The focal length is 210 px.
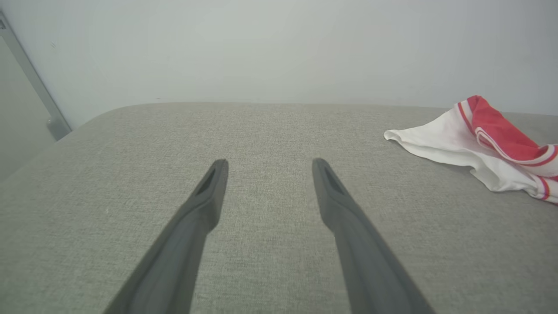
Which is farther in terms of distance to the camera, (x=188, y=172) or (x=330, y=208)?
(x=188, y=172)

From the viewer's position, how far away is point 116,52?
514mm

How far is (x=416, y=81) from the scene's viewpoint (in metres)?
0.507

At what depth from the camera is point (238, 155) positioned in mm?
249

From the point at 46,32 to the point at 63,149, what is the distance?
450 mm

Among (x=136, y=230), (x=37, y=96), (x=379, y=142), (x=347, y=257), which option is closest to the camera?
(x=347, y=257)

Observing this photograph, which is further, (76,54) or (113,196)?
(76,54)

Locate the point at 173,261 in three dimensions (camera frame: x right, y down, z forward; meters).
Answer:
(-0.029, 0.031, 0.059)

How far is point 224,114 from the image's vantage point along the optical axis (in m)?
0.355

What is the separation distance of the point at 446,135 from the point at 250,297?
304mm

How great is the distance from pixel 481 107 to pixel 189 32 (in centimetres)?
54.3

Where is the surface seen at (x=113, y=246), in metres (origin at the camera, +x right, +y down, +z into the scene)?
(-0.128, 0.076, 0.164)

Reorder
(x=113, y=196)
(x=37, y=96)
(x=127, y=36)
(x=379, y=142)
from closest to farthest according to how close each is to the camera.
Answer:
(x=113, y=196), (x=379, y=142), (x=127, y=36), (x=37, y=96)

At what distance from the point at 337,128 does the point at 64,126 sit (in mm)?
823

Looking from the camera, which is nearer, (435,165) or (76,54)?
(435,165)

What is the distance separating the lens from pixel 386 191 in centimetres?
20.0

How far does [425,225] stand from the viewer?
171mm

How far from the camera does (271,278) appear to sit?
144 mm

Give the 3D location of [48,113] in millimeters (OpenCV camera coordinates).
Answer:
(-667, -110, 594)

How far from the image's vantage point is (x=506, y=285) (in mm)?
134

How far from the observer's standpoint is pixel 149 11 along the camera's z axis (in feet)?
1.497

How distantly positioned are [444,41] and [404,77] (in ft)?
0.347

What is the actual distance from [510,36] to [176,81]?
2.580 ft
